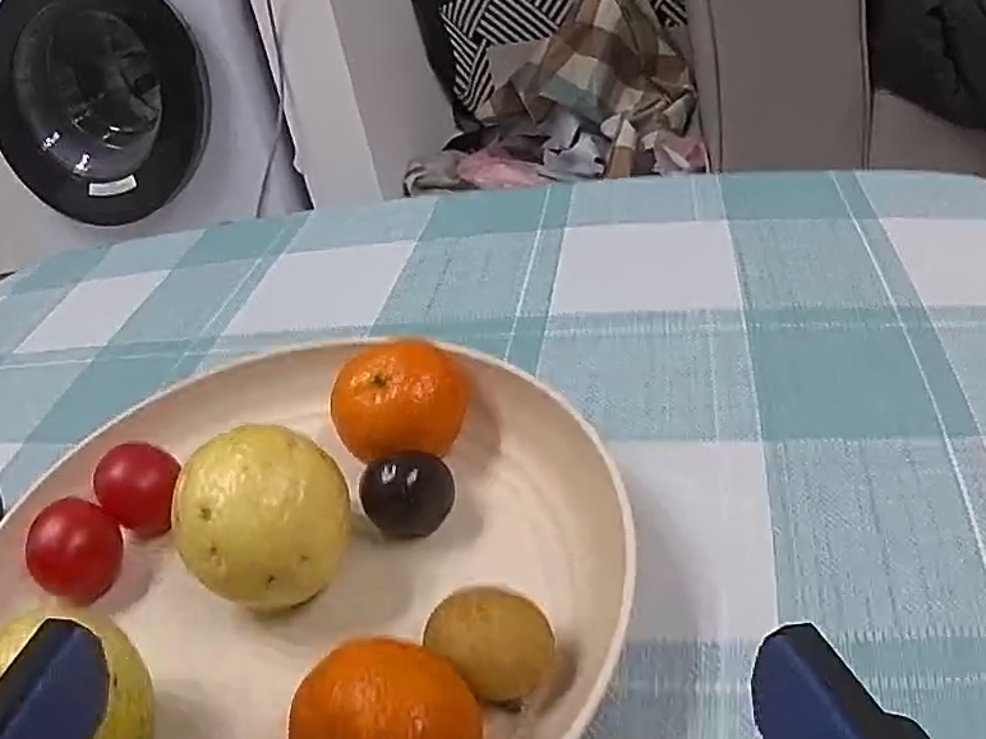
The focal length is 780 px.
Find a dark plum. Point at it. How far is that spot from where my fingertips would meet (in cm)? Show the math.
Where the fingertips would meet: at (435, 628), depth ≈ 12.9 cm
Dark plum: at (406, 492), depth ≈ 21.4 cm
Forward = object depth - fingertip depth = 21.4 - 12.9 = 8.5 cm
Right of the fingertips ≈ -0.7 cm
Down from the fingertips ≈ -1.5 cm
Total distance = sqrt(forward^2 + right^2 + down^2) = sqrt(8.5^2 + (-0.7)^2 + (-1.5)^2) = 8.7 cm
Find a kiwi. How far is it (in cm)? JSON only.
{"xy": [493, 643], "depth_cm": 16.2}
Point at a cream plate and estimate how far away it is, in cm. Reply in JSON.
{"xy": [584, 592], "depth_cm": 18.7}
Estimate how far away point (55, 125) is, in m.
1.278
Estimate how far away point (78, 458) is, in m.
0.261
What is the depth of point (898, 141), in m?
0.748
